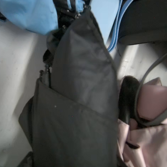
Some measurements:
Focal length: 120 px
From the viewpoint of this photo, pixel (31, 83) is 11.7cm away.
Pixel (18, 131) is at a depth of 11.2cm.
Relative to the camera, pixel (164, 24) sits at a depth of 9.3cm.
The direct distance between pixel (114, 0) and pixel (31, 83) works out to 9.9cm.
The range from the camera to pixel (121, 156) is 8.8cm.
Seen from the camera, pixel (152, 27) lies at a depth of 9.7cm.
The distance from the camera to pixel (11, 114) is 11.2cm.
